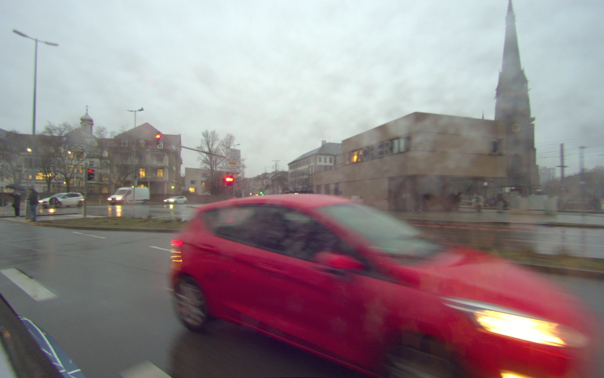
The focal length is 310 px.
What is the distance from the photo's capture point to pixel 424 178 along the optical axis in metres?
26.7

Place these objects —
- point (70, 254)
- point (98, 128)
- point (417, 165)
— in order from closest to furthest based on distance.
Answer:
point (70, 254)
point (417, 165)
point (98, 128)

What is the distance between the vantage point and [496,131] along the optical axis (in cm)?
2615

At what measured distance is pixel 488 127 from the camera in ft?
85.0

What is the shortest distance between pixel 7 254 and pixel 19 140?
86155mm

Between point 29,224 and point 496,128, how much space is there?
32.4 metres

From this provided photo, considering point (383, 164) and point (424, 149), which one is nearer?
point (424, 149)

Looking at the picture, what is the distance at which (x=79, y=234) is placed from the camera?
1173 centimetres

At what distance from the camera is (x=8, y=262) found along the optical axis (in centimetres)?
692

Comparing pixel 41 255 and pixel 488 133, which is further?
pixel 488 133

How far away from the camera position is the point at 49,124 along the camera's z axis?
74.3 metres

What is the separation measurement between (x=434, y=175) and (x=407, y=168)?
206 centimetres

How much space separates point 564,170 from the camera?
110 feet

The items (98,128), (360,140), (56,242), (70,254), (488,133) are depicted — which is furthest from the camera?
(98,128)

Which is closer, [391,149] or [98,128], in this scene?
[391,149]

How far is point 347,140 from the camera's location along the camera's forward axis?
34.5m

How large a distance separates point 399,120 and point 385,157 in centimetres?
336

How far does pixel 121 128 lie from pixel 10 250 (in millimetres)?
79941

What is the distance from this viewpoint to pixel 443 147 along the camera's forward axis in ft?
80.0

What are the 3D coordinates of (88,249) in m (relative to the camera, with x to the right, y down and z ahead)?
(-5.58, 1.60, 8.38)

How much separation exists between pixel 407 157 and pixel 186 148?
1870cm

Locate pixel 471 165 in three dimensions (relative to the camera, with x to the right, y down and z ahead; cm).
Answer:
(1399, -178, 2518)

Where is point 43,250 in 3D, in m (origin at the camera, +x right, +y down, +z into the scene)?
(-6.81, 1.63, 8.41)
